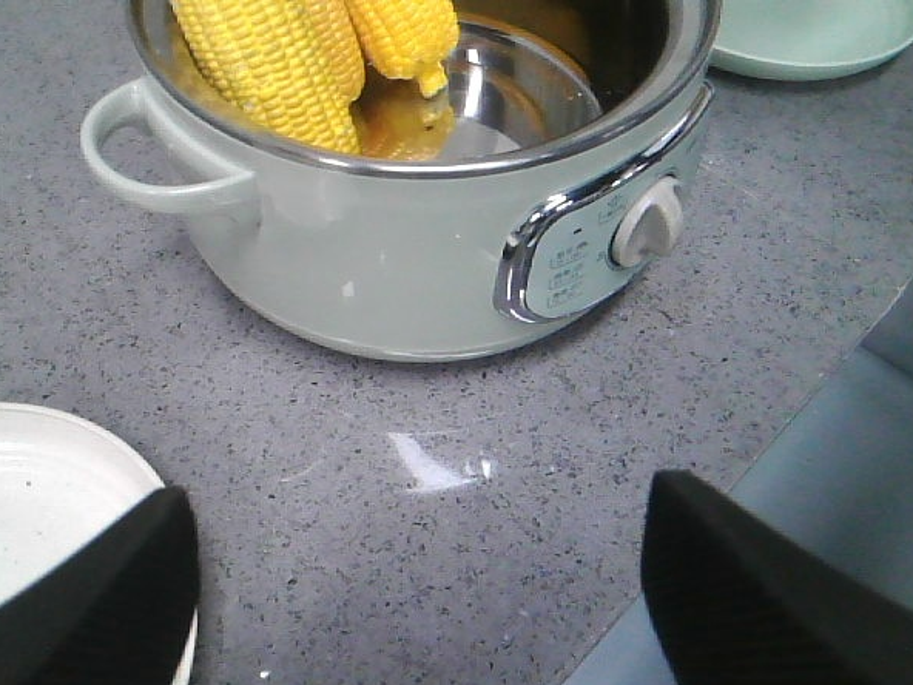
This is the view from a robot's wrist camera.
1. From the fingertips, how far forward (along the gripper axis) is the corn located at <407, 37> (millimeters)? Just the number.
277
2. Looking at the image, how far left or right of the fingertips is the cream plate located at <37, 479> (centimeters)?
left 15.7
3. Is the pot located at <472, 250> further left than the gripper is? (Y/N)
N.
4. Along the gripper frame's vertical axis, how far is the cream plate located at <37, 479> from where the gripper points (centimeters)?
down 10.1
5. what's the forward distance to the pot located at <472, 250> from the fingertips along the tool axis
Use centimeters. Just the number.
17.0
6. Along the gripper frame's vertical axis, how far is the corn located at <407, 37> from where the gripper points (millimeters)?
up 71
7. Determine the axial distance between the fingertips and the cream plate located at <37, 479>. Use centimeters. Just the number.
18.0
